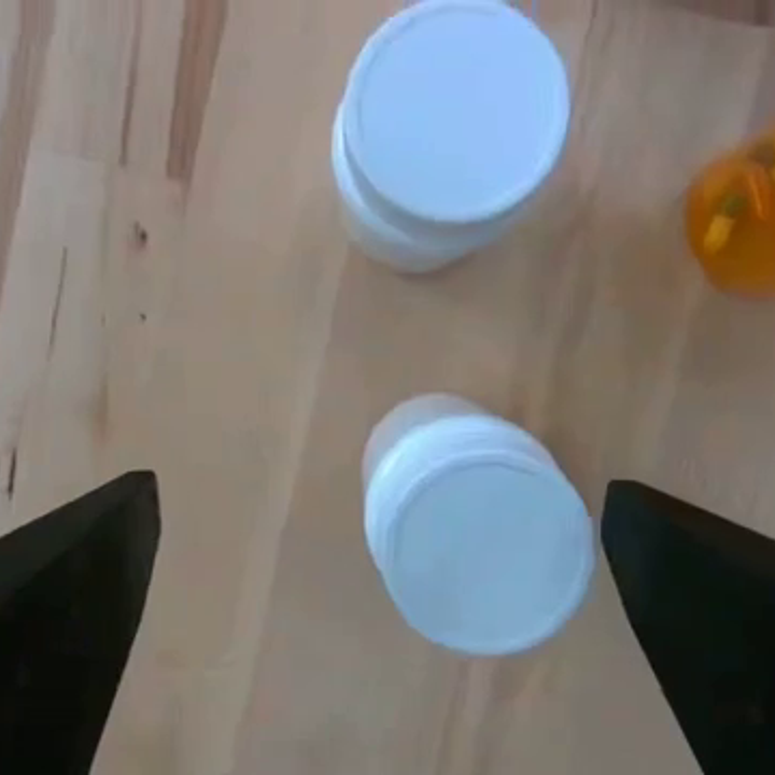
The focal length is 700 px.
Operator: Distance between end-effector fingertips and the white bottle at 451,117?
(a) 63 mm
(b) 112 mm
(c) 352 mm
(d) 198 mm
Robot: a
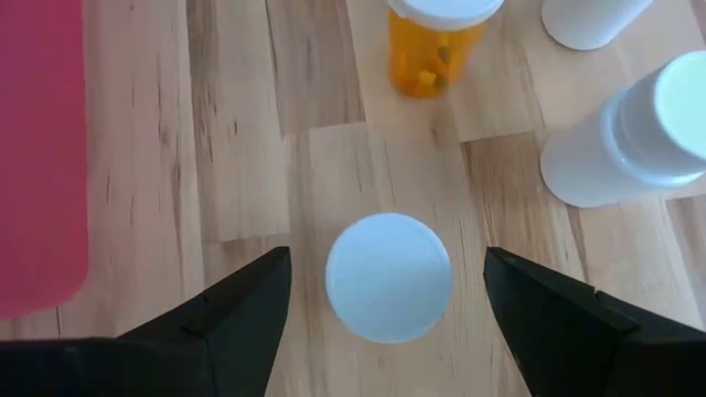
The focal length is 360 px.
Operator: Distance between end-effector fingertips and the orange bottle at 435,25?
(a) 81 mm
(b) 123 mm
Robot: a
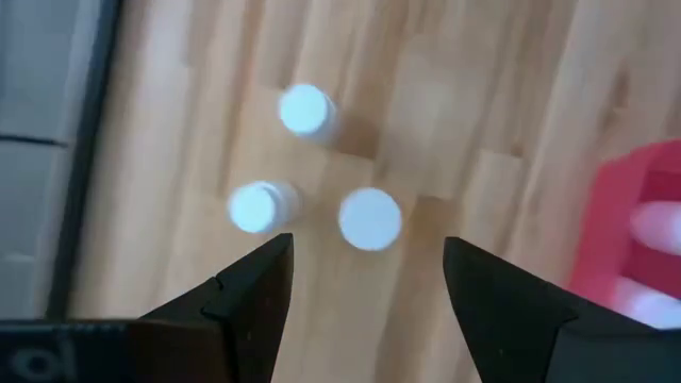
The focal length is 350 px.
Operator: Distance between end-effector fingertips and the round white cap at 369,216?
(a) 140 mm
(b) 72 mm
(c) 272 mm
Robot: a
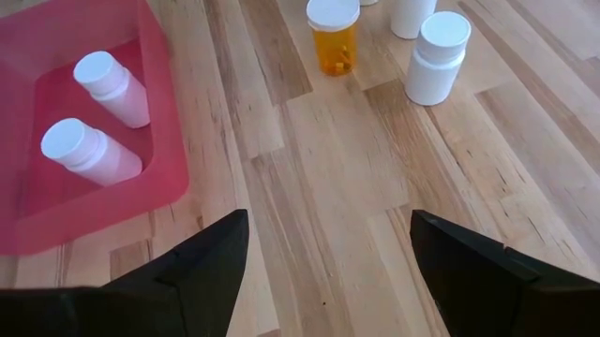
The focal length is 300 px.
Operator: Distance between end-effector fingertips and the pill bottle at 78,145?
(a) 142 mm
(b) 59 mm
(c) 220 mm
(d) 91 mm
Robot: c
